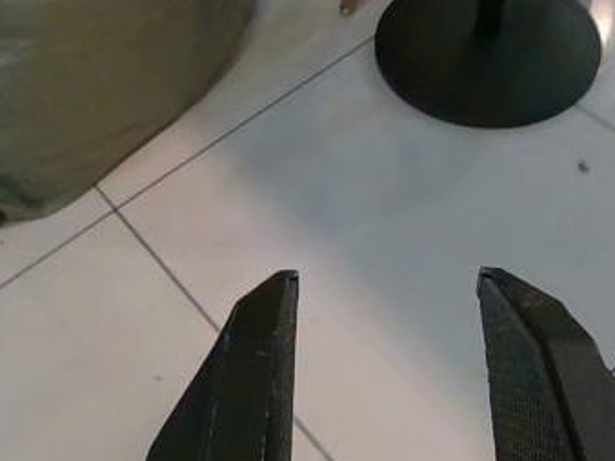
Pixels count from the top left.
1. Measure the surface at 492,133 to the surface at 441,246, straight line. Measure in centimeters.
about 18.4 centimeters
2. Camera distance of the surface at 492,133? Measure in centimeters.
about 95.0 centimeters
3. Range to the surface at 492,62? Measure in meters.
about 0.993 meters
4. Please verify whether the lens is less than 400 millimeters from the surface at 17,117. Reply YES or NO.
NO
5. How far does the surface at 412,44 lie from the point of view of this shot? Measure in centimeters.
about 102.7 centimeters
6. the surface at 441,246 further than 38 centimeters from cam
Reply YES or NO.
YES
